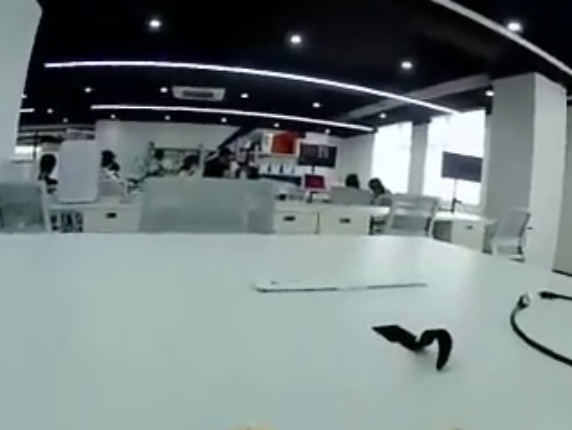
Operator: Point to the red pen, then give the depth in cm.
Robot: I don't see the red pen anywhere in the frame.
Operator: Is a strap in the frame? True or false?
Robot: True
Operator: Checking: how far is the spot at pixel (x=491, y=147) from the thin flat white strip at (x=340, y=286)? Reply in plain English.
Robot: Best guess: 468.5 cm.
Operator: Can you measure the spot at pixel (x=35, y=327) to the spot at pixel (x=181, y=315)? Reply in plain English.
Robot: Best guess: 17.7 cm.
Operator: Which is closer to the camera if you compare the spot at pixel (x=401, y=326) and the spot at pixel (x=27, y=335)? Reply in plain English.
Robot: The spot at pixel (x=27, y=335) is the nearer one.
